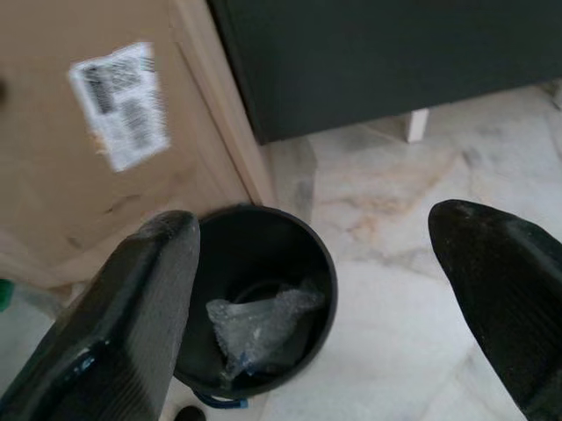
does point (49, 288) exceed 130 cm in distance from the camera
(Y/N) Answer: N
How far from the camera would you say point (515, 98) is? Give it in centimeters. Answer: It's 90.6 cm away.
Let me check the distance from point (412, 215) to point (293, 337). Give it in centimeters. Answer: approx 41.6 cm
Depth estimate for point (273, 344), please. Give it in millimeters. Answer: It's about 617 mm away.
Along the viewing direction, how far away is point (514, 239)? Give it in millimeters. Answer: Looks like 69 mm.
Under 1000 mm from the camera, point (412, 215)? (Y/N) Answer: Y
